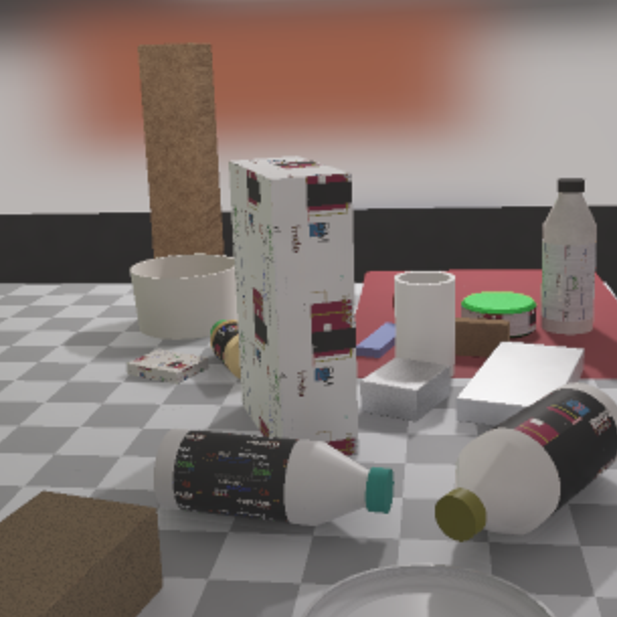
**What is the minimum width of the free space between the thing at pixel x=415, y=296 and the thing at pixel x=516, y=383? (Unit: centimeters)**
3

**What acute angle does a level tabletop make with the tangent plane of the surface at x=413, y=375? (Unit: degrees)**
1

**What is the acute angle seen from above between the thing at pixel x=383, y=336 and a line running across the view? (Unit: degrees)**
65

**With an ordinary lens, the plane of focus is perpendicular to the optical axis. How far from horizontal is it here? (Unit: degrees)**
75

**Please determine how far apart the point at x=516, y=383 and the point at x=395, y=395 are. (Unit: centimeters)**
11

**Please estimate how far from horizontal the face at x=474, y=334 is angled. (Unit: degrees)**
89

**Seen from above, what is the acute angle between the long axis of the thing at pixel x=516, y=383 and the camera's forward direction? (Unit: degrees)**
25

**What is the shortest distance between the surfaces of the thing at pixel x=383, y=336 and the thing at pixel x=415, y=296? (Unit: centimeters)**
4

